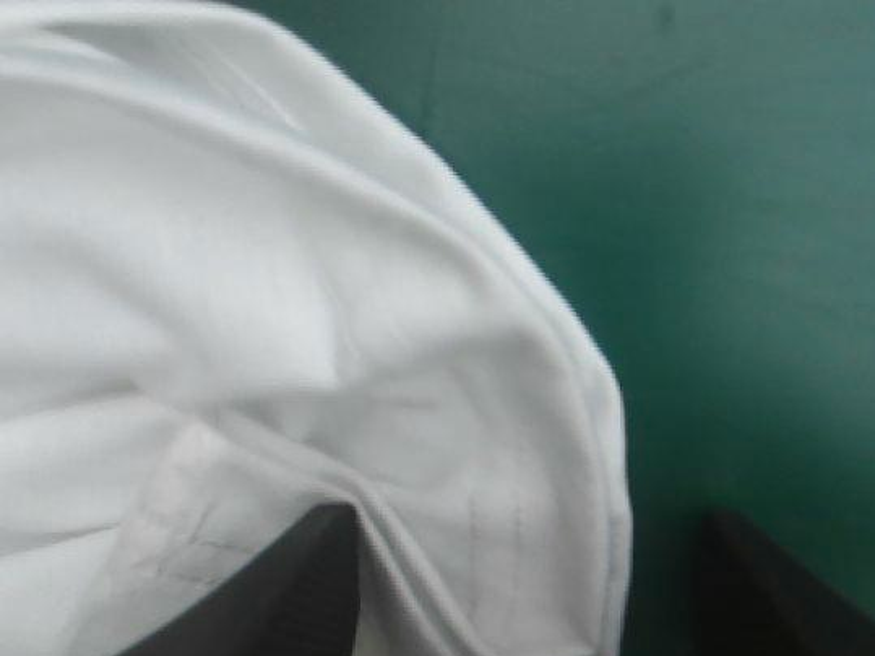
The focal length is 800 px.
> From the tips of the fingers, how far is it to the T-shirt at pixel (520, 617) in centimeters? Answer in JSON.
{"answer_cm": 0.8}
